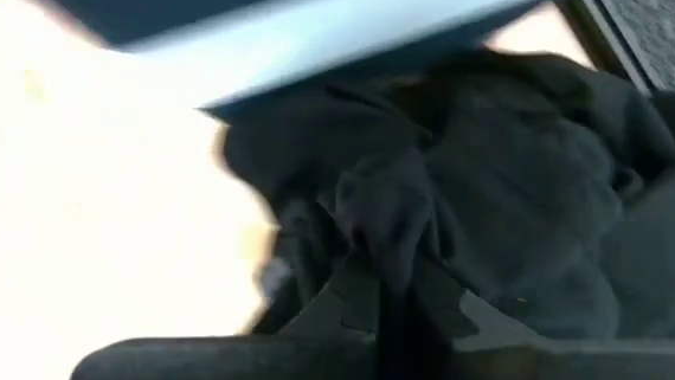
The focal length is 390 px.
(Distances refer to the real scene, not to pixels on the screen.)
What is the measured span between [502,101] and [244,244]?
170mm

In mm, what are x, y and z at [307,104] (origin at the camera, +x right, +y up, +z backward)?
(-13, 38, -172)

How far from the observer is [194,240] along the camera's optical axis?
240 mm

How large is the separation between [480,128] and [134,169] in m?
0.203

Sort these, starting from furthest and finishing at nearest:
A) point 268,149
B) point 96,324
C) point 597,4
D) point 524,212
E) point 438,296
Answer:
point 597,4 → point 96,324 → point 268,149 → point 524,212 → point 438,296

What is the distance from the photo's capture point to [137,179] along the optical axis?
24.0 centimetres

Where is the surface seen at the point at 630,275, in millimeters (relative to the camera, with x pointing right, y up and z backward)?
(130, -38, -165)

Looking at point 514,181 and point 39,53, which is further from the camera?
point 39,53

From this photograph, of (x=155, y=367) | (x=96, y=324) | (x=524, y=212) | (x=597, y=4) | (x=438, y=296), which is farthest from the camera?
(x=597, y=4)

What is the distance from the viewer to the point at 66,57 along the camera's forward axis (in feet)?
0.788

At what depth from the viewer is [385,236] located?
0.285 ft

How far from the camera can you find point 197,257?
0.787ft

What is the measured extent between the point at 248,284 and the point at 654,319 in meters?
0.212

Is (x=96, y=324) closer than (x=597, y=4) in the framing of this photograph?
Yes

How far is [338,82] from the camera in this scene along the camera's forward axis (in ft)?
0.563

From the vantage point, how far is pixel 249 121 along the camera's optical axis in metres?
0.182

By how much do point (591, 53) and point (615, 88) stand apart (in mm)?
98

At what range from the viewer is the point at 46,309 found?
8.98 inches

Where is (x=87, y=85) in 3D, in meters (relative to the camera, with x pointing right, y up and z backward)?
(-0.155, 0.064, -0.240)

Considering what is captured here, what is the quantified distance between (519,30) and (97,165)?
30.3cm

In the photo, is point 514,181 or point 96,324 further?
point 96,324

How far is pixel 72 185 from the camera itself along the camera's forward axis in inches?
9.25
